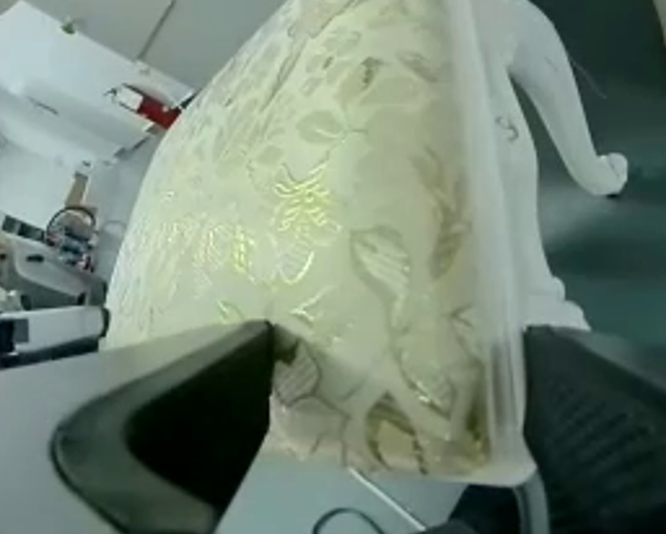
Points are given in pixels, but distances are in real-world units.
The distance from point (317, 268) to point (483, 426) is 5.5 cm.
The distance from point (247, 371) to point (345, 320) is 2.6 cm.
The distance from point (402, 312) to point (322, 250) is 2.8 cm.
Point (345, 320) has a depth from the camera of 10.1 cm.
From the lens, point (483, 426) is about 8.2 cm away.
The distance between the camera and point (317, 268) comes out to 10.6 cm.
